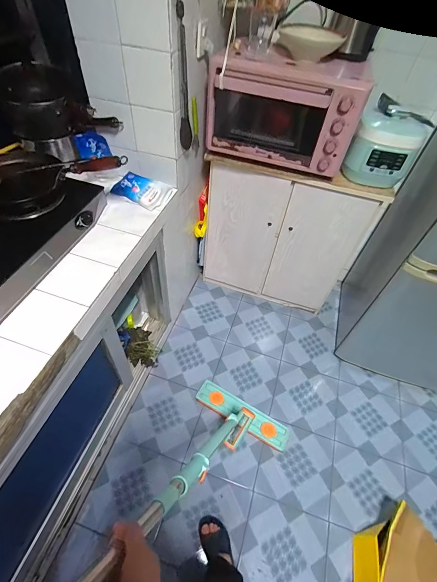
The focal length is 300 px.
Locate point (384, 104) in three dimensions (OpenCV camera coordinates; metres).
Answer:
(0.572, -0.643, 1.025)

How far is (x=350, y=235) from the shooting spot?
1297 mm

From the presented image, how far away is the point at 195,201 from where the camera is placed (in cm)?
142.2

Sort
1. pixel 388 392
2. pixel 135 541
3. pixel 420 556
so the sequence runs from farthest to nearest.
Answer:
1. pixel 388 392
2. pixel 420 556
3. pixel 135 541

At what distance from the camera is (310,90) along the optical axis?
914 mm

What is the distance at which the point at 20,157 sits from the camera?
990mm

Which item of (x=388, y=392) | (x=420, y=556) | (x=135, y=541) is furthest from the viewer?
(x=388, y=392)

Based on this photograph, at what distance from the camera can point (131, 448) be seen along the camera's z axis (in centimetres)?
120.0

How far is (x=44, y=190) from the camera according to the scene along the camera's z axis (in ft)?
2.865

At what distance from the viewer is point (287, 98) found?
3.017ft

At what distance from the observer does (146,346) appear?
135.5 cm

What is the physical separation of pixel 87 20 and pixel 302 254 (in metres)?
1.142

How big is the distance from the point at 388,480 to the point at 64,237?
4.956 feet

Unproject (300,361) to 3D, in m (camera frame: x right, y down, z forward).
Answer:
(0.415, 0.361, 1.509)

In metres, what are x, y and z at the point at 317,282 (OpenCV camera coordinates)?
(0.515, -0.045, 1.550)

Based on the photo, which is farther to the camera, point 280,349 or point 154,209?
point 280,349

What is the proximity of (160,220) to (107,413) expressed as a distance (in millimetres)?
741

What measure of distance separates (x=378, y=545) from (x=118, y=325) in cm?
127.4

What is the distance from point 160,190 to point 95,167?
238 millimetres

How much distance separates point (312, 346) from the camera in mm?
1563

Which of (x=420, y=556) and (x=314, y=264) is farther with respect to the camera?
(x=314, y=264)

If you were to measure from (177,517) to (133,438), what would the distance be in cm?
32.7

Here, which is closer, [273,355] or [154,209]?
[154,209]
